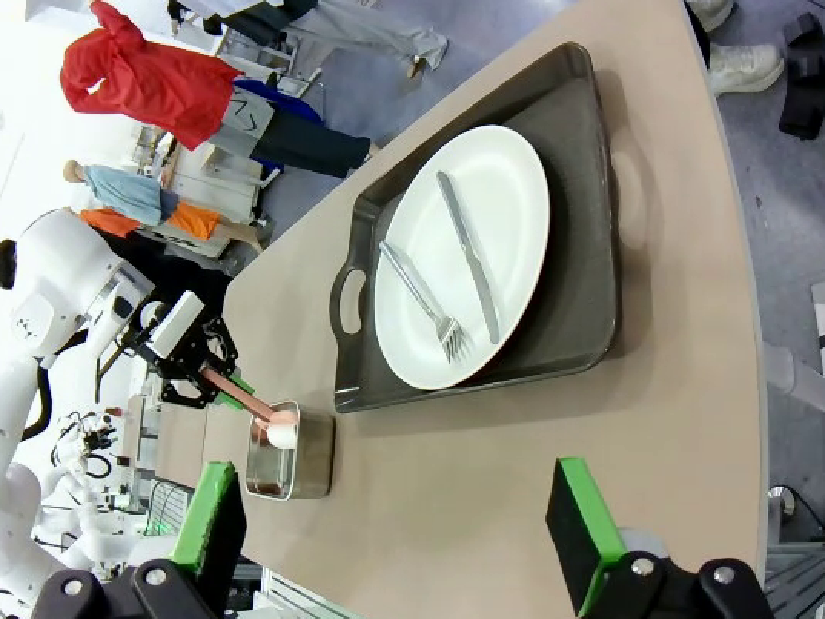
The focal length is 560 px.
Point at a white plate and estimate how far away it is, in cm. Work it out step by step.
Location: (493, 169)
Edges: (413, 386), (509, 130)
Span in pixels = √((509 - 413)² + (386 - 130)²) = 273 px
Actual span ≈ 25.5 cm
Distance = focal length × actual span / span in pixels = 560 × 25.5 / 273 = 52.3 cm
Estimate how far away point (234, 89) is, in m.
2.172
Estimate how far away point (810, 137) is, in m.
1.024
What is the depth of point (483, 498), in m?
0.446
